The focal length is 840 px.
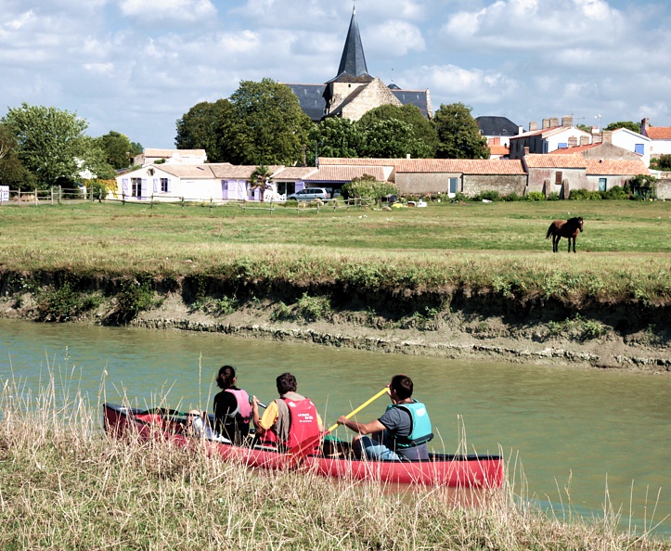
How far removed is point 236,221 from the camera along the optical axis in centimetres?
4672

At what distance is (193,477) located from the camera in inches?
331

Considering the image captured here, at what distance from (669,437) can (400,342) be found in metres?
7.49

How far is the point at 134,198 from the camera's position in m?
75.3

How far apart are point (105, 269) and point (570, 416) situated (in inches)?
556

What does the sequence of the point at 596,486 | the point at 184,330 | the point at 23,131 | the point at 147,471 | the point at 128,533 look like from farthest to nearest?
the point at 23,131 > the point at 184,330 > the point at 596,486 > the point at 147,471 > the point at 128,533

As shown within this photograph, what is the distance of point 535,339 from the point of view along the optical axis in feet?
60.5

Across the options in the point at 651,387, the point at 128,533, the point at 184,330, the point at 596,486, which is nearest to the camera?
the point at 128,533

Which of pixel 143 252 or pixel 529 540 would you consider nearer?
pixel 529 540

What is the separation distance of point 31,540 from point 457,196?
223 feet

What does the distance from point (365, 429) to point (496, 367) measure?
8.67 m

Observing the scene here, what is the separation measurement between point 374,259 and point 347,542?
1551 centimetres

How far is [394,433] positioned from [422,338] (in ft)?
32.5

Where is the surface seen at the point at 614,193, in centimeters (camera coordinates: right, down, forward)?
(2401, -706, 7206)

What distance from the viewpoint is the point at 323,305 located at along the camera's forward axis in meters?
20.7

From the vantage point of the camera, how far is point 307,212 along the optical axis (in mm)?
55594

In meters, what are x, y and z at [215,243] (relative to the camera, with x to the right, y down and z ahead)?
(-4.19, -1.12, 29.36)

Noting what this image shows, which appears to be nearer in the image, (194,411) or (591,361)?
(194,411)

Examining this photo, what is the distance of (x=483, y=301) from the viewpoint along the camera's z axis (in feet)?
63.3

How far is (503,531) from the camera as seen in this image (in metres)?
7.17

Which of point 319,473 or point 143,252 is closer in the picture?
point 319,473

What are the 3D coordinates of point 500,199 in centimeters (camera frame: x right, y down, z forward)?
(1423, -652, 7225)

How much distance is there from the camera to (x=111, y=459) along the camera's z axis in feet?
29.3
